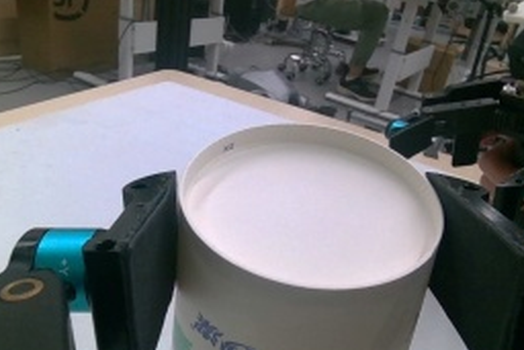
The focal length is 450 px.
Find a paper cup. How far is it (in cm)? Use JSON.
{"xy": [312, 222], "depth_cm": 9.3}
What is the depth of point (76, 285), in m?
0.082
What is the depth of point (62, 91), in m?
2.259
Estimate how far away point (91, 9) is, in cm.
238.4
